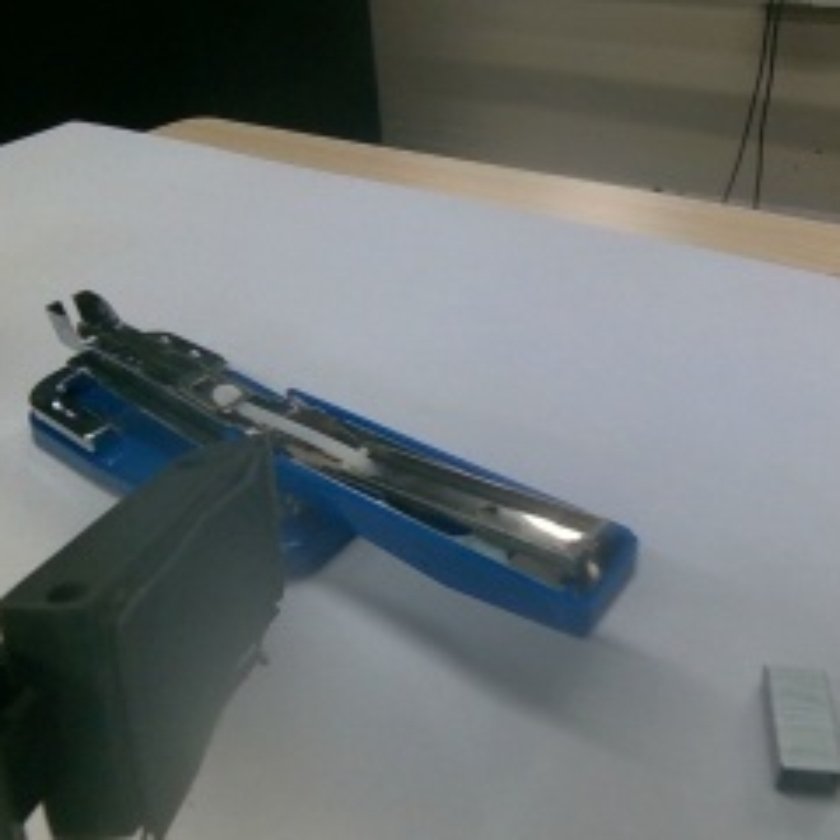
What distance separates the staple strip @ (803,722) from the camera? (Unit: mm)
About 158mm
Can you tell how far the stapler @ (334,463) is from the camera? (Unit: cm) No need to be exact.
About 19cm
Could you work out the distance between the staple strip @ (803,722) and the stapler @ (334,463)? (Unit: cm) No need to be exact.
About 12cm
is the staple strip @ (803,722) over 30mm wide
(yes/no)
No
